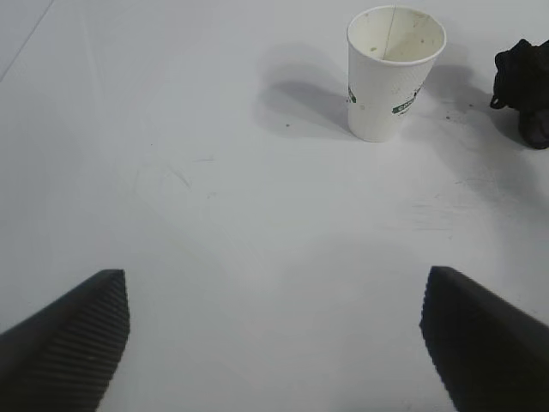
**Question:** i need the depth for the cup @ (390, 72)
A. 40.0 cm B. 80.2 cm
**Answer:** A. 40.0 cm

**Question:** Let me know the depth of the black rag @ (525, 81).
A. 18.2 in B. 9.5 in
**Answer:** A. 18.2 in

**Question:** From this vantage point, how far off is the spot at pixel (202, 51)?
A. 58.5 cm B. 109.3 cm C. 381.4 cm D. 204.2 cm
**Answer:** A. 58.5 cm

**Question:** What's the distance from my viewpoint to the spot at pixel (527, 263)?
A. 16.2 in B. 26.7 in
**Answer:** A. 16.2 in

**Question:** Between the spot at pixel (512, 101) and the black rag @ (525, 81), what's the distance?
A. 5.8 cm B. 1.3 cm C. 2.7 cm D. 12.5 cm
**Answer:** C. 2.7 cm

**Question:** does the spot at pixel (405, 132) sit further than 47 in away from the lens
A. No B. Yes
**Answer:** A. No

